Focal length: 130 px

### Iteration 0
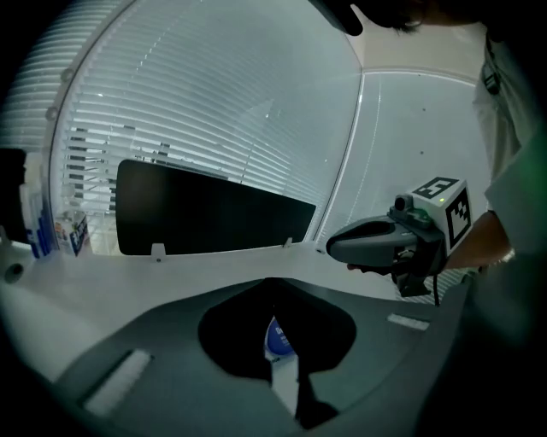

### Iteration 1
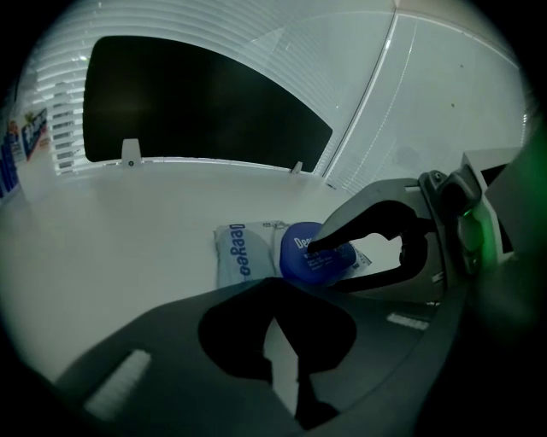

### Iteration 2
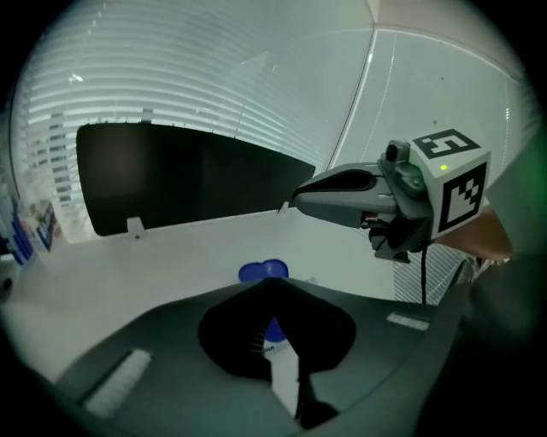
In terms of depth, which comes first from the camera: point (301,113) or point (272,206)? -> Point (301,113).
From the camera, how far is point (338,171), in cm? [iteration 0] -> 79.7 centimeters.
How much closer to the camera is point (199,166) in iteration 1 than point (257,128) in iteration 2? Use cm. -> 6.6 centimeters.
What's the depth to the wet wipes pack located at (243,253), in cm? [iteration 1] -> 12.5 centimeters.
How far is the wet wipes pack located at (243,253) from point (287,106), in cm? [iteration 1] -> 42.8 centimeters.
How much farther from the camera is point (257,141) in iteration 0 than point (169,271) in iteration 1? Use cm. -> 28.5 centimeters.
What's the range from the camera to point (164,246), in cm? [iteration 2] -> 24.4 centimeters.
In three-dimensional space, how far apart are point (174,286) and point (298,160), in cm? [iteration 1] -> 56.5 centimeters.
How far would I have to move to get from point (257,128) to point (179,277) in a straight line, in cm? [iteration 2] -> 42.2 centimeters.
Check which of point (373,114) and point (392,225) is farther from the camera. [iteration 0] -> Point (373,114).
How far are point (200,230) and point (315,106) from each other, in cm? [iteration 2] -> 61.9 centimeters.
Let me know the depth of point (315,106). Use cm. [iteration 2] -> 41.1 centimeters.
